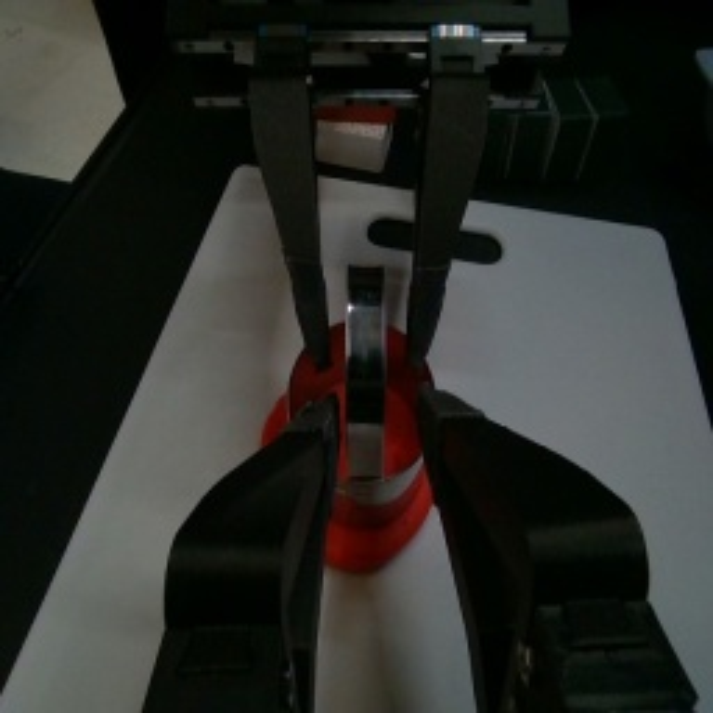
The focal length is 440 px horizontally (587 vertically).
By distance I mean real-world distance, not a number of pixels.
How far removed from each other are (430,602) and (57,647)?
5.82 inches

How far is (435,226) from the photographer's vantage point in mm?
171

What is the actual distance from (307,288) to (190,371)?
0.302 feet

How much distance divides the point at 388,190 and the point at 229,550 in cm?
26.5

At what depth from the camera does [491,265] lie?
271mm

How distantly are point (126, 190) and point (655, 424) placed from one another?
0.348 meters

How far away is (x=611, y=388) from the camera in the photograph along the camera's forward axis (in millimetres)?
226

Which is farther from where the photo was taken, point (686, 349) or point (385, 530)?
point (686, 349)

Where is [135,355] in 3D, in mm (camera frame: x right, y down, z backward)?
(-121, -1, -239)

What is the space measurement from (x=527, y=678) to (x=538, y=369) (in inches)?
6.97

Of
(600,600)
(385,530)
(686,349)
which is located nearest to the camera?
(600,600)

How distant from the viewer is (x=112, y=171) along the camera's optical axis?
32.3 centimetres

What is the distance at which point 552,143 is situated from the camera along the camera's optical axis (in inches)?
11.49

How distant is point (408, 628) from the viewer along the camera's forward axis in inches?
6.77

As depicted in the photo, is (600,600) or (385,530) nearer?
(600,600)

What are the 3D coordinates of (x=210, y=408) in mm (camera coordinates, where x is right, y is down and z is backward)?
(-73, 19, -222)

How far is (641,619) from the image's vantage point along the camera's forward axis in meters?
0.069

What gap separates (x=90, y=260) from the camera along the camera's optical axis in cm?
27.6

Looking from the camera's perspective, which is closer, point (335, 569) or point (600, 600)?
point (600, 600)

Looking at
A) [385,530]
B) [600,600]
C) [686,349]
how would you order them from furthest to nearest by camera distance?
[686,349] → [385,530] → [600,600]

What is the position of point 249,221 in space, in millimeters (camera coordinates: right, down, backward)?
(-70, -69, -293)

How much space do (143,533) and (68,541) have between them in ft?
0.107

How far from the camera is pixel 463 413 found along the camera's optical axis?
0.115m
